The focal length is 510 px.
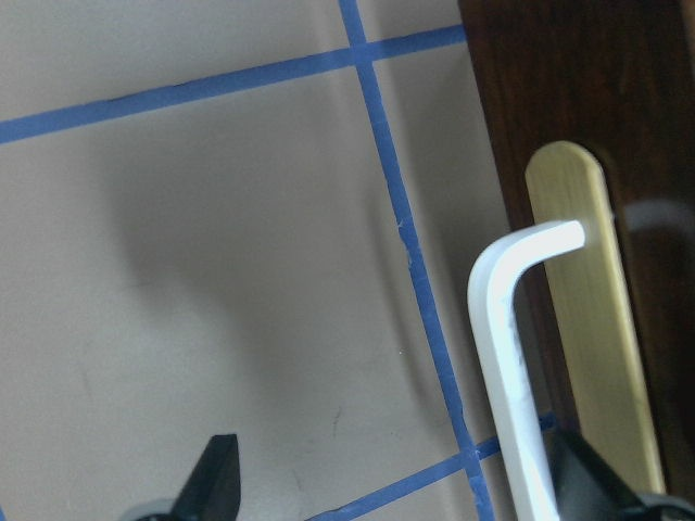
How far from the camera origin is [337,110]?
28.3 centimetres

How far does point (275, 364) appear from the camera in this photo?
0.946 feet

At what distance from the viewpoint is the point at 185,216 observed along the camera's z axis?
26.8 centimetres

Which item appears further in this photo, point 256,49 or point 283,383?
point 283,383

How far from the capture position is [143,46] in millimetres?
255

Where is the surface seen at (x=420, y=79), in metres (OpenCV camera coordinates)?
(0.037, -0.104, 0.293)

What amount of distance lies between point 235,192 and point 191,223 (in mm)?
28

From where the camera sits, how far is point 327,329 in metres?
0.294

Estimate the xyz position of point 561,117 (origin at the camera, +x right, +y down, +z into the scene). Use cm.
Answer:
(7.0, -4.8, 17.3)

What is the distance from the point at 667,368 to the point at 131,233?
0.792ft

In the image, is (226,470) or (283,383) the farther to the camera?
(283,383)

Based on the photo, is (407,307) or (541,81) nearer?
(541,81)

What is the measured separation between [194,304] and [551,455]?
0.197 metres

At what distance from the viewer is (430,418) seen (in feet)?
1.038

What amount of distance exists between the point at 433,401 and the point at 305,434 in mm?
81

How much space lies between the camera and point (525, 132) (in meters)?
0.197

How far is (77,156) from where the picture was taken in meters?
0.252
